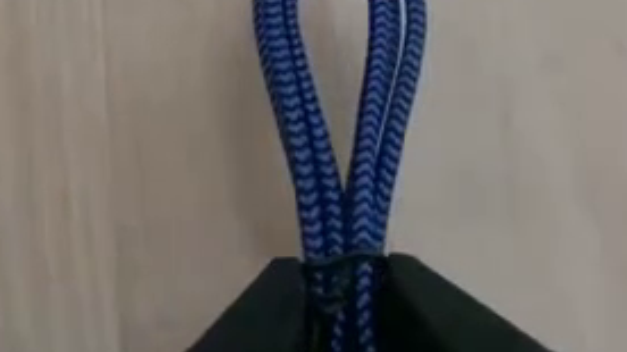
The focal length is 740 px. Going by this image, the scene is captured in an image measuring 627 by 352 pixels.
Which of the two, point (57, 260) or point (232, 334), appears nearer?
point (232, 334)

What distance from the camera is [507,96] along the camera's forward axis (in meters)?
0.157

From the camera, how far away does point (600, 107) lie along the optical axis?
6.37 inches

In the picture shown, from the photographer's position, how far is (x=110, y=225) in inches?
4.94

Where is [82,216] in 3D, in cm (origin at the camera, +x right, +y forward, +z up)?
(-4.0, 12.5, -0.7)

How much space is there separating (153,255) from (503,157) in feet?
0.237

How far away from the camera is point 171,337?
12.1cm

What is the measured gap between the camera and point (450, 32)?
160 mm

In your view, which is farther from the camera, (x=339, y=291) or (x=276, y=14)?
(x=276, y=14)

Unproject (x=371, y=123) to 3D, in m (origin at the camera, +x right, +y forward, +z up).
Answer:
(0.009, 0.115, 0.008)

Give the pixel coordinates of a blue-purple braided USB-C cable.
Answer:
(341, 66)

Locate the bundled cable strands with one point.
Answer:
(344, 239)

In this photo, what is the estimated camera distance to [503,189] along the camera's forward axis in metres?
0.148

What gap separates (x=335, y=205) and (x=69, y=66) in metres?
0.061

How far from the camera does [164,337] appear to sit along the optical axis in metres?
0.120

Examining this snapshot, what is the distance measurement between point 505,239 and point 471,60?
4.0cm

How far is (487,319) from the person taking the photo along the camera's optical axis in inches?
3.34

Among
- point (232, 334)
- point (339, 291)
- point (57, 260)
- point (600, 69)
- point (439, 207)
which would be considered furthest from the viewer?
point (600, 69)
